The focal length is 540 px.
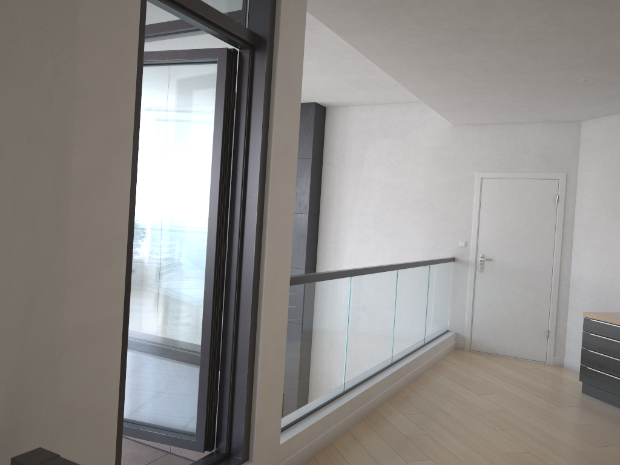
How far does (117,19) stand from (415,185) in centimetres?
533

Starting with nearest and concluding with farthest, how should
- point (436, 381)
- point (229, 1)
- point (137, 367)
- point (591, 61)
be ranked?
1. point (229, 1)
2. point (137, 367)
3. point (591, 61)
4. point (436, 381)

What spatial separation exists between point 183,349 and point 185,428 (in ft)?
1.34

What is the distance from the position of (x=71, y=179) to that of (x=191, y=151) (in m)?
1.10

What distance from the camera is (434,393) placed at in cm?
466

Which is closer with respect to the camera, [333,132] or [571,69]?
[571,69]

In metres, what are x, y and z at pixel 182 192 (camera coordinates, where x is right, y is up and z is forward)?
(-0.65, 0.20, 2.75)

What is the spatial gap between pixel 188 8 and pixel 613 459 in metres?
3.67

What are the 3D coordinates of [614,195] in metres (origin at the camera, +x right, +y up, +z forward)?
(3.06, 0.37, 5.39)

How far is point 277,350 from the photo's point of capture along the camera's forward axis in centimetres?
283

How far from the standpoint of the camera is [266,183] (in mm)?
2683

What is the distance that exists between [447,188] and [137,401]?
4746 mm

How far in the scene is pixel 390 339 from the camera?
468 centimetres

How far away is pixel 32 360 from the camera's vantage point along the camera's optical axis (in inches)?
49.0

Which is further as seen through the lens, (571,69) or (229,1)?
(571,69)

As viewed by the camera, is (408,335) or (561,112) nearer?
(408,335)

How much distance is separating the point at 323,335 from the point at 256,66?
1763 millimetres

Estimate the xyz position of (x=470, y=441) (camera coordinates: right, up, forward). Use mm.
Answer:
(1090, -1418, 3639)

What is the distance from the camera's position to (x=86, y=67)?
169 cm

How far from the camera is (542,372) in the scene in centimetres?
560

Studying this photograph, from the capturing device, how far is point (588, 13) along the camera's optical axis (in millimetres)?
3054

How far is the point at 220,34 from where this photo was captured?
2474mm

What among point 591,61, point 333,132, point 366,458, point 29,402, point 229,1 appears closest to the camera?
point 29,402
